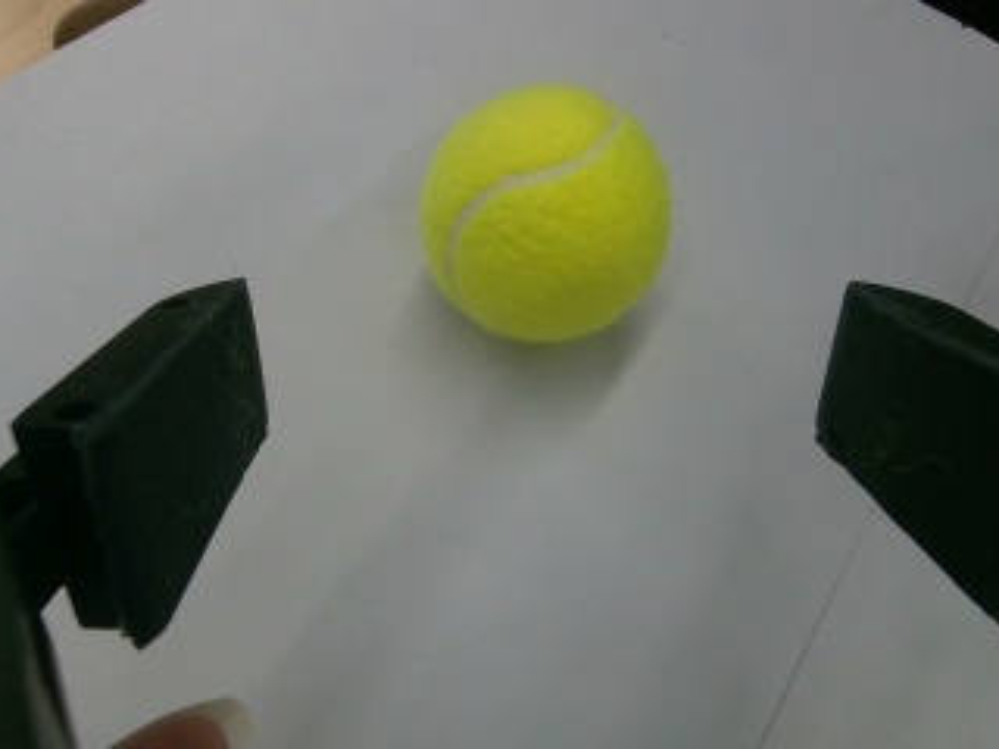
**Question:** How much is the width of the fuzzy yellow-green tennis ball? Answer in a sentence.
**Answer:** Edge to edge, the fuzzy yellow-green tennis ball spans 6.1 centimeters.

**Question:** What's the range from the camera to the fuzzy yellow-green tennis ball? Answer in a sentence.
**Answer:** The range from the camera to the fuzzy yellow-green tennis ball is 15.3 centimeters.

